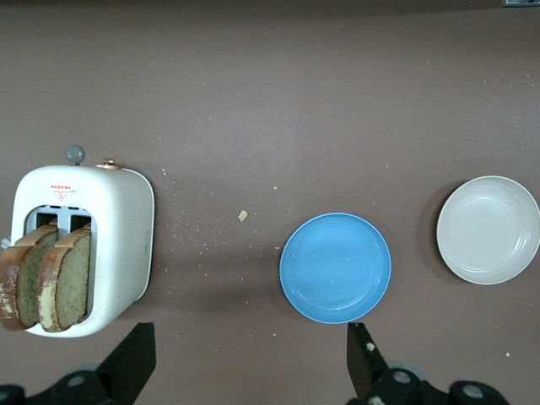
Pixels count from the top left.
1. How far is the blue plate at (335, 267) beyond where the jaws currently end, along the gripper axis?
42.0 cm
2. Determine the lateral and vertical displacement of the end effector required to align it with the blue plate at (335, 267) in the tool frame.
Right: 12.3 cm; down: 8.5 cm
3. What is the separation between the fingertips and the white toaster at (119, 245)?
32.5 cm
